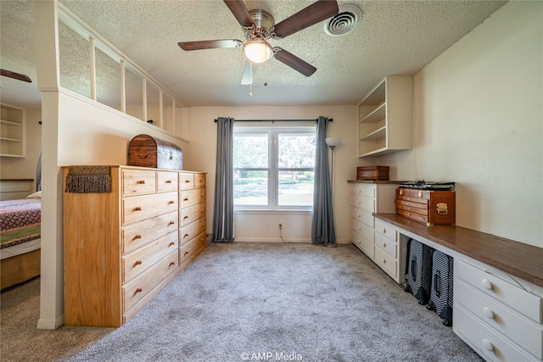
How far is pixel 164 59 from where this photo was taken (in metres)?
2.04

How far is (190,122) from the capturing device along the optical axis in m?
3.39

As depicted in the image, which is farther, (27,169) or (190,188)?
(27,169)

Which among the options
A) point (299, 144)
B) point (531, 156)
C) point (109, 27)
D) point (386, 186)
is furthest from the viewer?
point (299, 144)

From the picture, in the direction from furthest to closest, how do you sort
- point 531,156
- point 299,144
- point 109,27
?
point 299,144 > point 109,27 > point 531,156

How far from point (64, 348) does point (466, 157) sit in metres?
3.38

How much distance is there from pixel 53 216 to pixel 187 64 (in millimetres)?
1859

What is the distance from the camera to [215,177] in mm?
3328

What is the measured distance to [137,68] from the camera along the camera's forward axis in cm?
217

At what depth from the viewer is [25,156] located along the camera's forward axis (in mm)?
3514

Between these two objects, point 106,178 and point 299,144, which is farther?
point 299,144

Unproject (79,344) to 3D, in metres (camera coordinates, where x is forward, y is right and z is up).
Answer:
(1.25, -1.28, -1.09)

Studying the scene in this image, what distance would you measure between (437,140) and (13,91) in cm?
588

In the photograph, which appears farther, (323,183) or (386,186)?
(323,183)

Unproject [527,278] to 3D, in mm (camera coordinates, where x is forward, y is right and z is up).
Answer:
(869, 1189, -453)

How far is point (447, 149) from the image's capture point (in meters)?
1.87

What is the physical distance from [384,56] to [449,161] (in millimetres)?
1254

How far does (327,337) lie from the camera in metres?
1.31

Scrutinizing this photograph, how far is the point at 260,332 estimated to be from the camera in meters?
1.35

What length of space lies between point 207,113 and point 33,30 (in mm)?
1952

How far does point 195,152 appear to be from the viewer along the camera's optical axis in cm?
339

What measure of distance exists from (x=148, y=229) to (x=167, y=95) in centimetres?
211

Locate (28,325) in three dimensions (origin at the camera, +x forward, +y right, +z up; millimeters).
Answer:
(1396, -1815, -1077)
